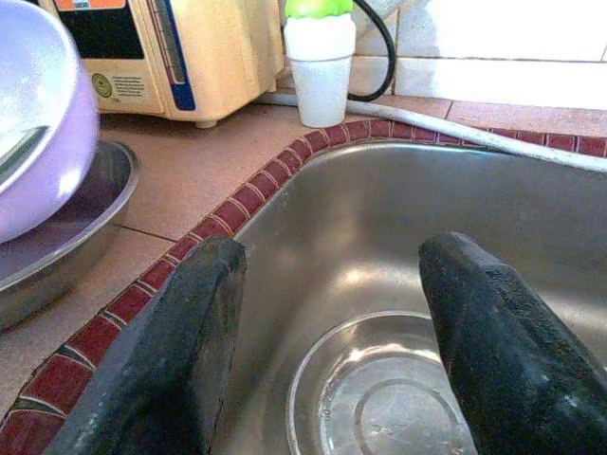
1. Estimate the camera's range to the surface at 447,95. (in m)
0.348 meters
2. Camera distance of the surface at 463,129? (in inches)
11.1 inches
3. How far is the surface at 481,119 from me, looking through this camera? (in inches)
12.0 inches
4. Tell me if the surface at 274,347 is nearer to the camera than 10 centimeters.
No
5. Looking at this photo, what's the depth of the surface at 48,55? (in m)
0.230 meters
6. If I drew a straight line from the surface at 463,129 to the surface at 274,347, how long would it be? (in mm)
212 millimeters
